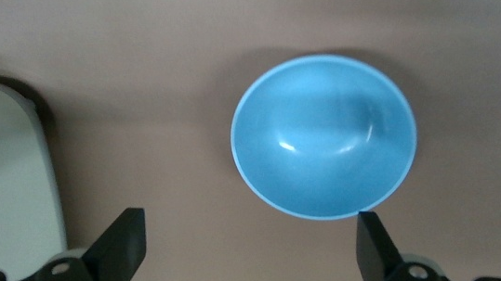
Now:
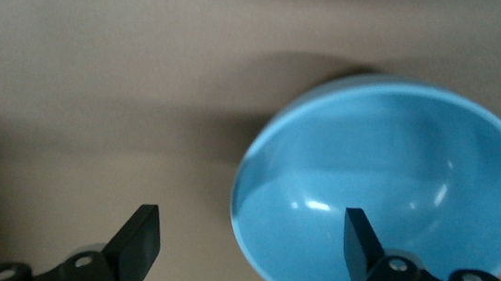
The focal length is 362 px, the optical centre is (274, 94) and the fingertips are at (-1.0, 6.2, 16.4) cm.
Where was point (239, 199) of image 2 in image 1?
[236, 141]
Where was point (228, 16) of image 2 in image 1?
[229, 26]
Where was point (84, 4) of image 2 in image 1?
[139, 21]
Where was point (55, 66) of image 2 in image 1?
[117, 62]
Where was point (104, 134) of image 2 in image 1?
[147, 109]
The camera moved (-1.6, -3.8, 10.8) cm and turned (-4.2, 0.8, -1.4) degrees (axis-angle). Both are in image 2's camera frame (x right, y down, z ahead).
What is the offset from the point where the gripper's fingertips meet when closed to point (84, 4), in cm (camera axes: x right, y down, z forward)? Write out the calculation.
In image 1: (139, 21)
Lens distortion: small
Corrected for the turn = (139, 21) rotated by (4.2, -0.8, 1.4) degrees = (133, -11)
Shift in x = 133 − 84 = 49 px
Pixels from centre = 133 − 274 = -141 px
Depth = (focal length × move right − pixels from centre × move ahead) / shift = (362 × (-1.6) − (-141) × 10.8) / 49 = (-579.2 − (-1522.8)) / 49 = 943.6 / 49 = 19.3 cm
Right of the camera ≈ -10.3 cm
Down from the camera ≈ -4.9 cm
Offset = (right, down, depth) − fingertips = (-10.3, -4.9, 19.3) − (-1.0, 6.2, 16.4) = (-9.3, -11.1, 2.9) cm
Between the fingers? no
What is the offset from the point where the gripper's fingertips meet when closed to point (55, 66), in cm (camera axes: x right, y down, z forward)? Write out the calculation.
In image 1: (117, 62)
Lens distortion: small
Corrected for the turn = (117, 62) rotated by (4.2, -0.8, 1.4) degrees = (111, 31)
Shift in x = 111 − 55 = 56 px
Pixels from centre = 111 − 274 = -163 px
Depth = (focal length × move right − pixels from centre × move ahead) / shift = (362 × (-1.6) − (-163) × 10.8) / 56 = (-579.2 − (-1760.4)) / 56 = 1181.2 / 56 = 21.1 cm
Right of the camera ≈ -12.9 cm
Down from the camera ≈ -1.7 cm
Offset = (right, down, depth) − fingertips = (-12.9, -1.7, 21.1) − (-1.0, 6.2, 16.4) = (-11.9, -7.9, 4.7) cm
Between the fingers? no
